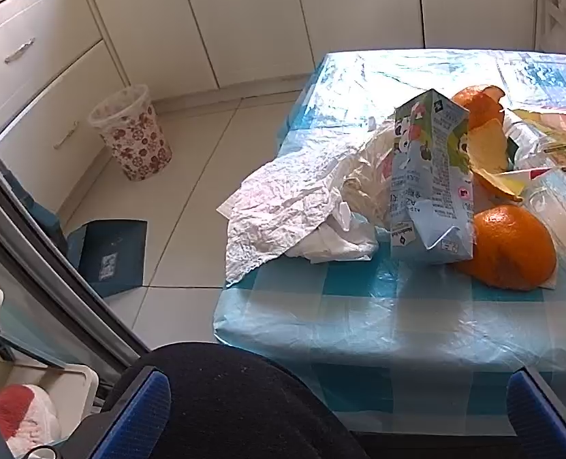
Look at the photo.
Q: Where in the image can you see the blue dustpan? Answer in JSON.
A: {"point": [111, 256]}
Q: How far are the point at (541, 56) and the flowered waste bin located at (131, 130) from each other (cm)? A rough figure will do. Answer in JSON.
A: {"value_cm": 107}
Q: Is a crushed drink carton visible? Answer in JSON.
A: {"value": true}
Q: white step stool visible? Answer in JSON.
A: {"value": false}
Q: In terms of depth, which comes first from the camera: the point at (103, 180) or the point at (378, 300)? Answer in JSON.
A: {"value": "point at (378, 300)"}
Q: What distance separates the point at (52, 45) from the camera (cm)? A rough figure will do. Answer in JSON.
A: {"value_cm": 110}
